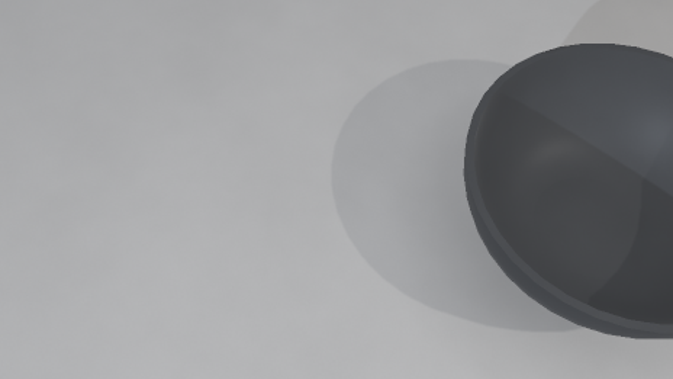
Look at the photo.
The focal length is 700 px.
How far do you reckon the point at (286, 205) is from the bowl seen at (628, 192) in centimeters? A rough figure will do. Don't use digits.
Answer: Fifteen centimetres.
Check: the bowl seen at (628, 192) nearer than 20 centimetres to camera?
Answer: No.
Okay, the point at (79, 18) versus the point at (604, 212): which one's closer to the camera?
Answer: The point at (604, 212).
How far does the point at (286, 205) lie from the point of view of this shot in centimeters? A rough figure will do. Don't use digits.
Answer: Thirty centimetres.
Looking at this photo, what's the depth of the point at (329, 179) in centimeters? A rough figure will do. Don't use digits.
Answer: Thirty centimetres.
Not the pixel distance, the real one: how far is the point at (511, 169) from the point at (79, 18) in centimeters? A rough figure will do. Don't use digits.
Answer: Twenty-two centimetres.
